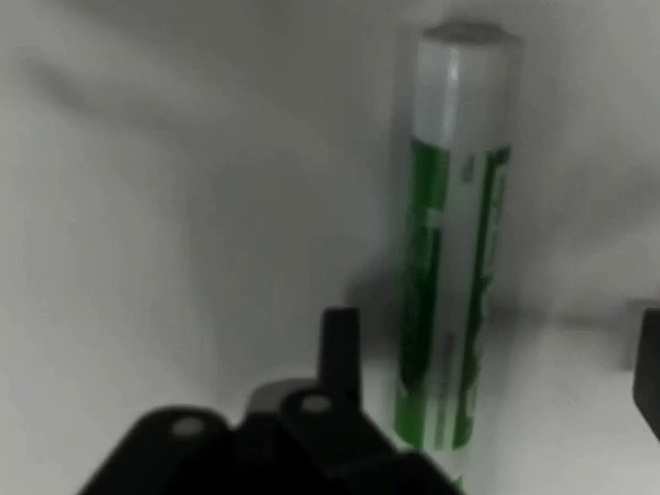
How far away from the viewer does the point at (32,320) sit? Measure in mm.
165 mm
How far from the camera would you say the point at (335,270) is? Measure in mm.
161 mm
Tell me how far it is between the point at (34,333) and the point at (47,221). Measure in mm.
26 mm
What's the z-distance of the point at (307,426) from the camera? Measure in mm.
117 mm
